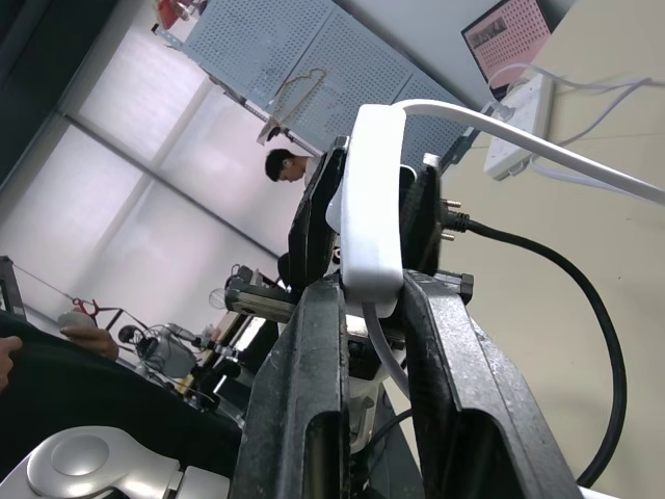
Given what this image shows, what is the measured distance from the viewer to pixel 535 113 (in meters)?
0.569

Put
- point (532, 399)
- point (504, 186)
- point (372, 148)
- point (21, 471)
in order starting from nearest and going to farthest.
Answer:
1. point (532, 399)
2. point (372, 148)
3. point (21, 471)
4. point (504, 186)

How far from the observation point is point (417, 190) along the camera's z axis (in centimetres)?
14.5

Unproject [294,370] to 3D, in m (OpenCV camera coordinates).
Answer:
(-0.005, 0.019, 0.063)

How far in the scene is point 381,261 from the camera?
0.293 feet

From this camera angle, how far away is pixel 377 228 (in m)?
0.093

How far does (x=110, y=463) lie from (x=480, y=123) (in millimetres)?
366

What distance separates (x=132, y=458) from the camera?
337 mm

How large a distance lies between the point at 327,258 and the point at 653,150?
0.371 m

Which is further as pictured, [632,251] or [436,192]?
[632,251]

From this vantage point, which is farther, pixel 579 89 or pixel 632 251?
pixel 579 89

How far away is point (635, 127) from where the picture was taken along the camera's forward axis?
15.93 inches

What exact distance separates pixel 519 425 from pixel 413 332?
0.081 feet

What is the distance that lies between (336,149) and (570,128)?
48.9 centimetres

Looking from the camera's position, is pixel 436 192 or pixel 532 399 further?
pixel 436 192

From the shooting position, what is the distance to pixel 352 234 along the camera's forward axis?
9.3cm

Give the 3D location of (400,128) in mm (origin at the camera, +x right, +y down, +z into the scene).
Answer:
(19, -31, 104)

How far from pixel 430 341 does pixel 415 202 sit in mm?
83

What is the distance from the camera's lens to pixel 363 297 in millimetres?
90

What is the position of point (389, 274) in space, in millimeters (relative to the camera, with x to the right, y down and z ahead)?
(13, 6, 88)

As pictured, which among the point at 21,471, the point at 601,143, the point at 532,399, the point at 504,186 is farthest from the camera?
the point at 504,186

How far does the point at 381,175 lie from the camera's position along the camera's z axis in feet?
0.326
